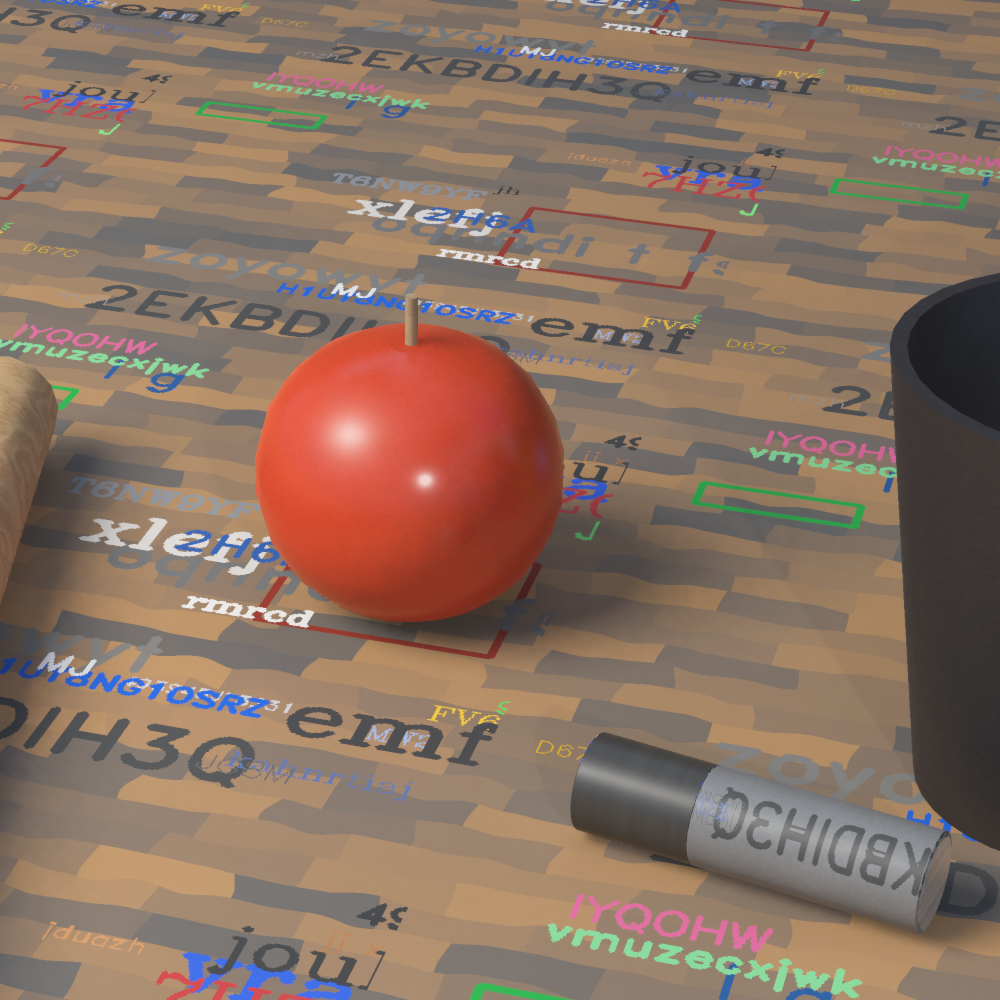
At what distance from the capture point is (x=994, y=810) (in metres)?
0.51

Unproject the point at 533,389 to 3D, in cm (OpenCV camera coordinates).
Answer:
(0.7, -2.2, 56.4)

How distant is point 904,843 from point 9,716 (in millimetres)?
173

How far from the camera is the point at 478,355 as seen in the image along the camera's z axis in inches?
22.01

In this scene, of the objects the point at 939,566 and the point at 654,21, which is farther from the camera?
the point at 654,21

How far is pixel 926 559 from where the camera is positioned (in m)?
0.49

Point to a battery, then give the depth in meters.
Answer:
(762,831), 0.491 meters

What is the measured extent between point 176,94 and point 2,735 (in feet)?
1.11

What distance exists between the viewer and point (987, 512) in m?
0.47

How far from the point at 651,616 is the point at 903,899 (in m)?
0.12

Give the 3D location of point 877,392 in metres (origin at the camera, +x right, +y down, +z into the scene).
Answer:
(0.089, -0.025, 0.673)

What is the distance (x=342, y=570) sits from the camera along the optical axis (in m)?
0.55

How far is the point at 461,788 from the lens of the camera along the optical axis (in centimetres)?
52.6

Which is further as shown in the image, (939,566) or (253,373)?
(253,373)

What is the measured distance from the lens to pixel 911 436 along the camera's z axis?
48.6 cm

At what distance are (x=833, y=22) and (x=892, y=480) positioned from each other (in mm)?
305

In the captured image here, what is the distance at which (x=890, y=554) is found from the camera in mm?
605
